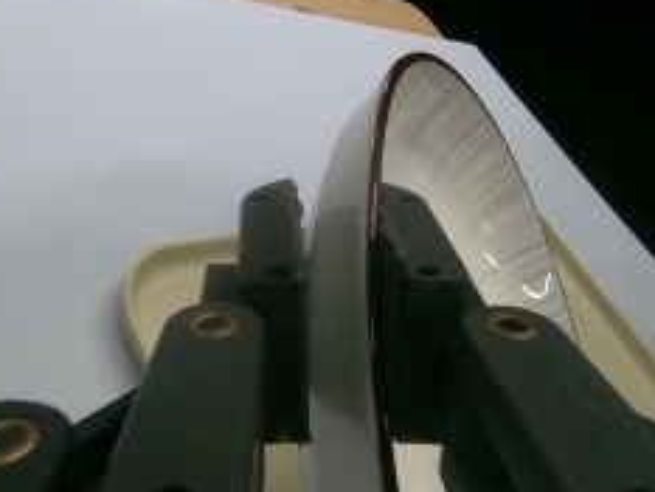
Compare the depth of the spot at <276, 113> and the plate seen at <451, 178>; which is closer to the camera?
The plate seen at <451, 178>.
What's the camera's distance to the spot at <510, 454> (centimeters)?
About 6.3cm.
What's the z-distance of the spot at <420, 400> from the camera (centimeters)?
About 8.7cm.
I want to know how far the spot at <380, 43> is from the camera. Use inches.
About 23.4in.
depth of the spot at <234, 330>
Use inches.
About 2.9in.
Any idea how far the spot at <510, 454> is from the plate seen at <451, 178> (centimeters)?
About 14.7cm.
